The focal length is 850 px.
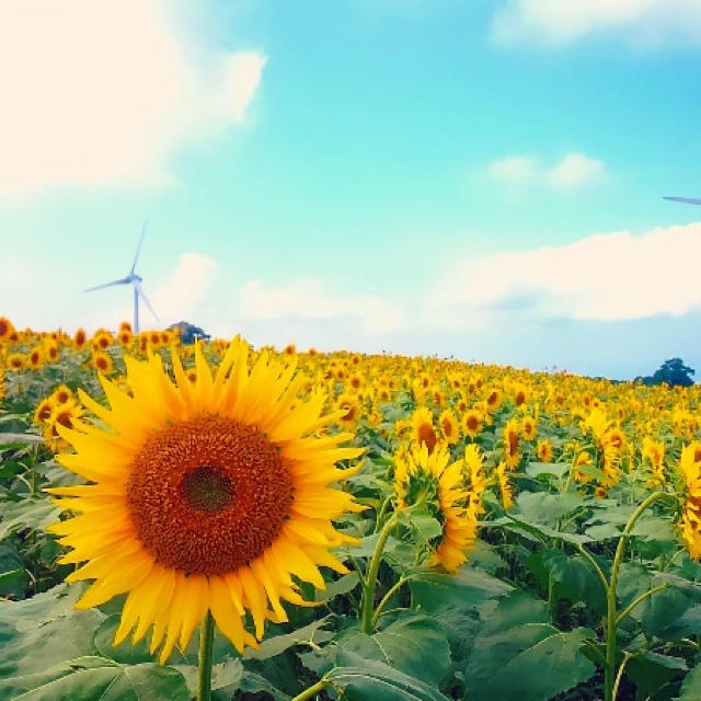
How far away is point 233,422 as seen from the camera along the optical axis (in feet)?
6.95

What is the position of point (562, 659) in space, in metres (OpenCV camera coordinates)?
(0.83, 1.21, 3.31)

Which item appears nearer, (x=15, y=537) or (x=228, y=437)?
(x=228, y=437)

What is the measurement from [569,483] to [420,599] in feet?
7.15

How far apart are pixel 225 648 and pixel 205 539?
26.9 inches

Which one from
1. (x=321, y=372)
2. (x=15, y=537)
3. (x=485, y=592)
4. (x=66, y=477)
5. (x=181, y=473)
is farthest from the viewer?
(x=321, y=372)

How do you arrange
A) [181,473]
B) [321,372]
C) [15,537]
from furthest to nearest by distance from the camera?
[321,372]
[15,537]
[181,473]

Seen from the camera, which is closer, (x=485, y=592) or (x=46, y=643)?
(x=46, y=643)

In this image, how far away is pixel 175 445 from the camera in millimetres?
2088

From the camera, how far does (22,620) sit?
247cm

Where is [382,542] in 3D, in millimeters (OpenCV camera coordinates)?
(113, 672, 2965)

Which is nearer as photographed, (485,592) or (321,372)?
(485,592)

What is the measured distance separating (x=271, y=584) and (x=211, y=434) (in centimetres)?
39

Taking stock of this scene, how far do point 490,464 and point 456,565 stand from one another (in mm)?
3778

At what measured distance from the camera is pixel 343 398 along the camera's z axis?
8242 mm

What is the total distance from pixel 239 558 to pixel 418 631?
92cm

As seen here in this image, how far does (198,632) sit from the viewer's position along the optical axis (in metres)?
2.54

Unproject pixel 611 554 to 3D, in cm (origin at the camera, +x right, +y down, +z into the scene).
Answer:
(205, 161, 667)

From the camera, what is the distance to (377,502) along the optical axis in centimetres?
373

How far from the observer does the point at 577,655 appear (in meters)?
3.33

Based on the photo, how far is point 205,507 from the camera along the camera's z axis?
6.71 feet

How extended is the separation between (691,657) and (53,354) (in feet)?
35.9

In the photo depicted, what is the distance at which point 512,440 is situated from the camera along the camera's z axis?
22.2ft
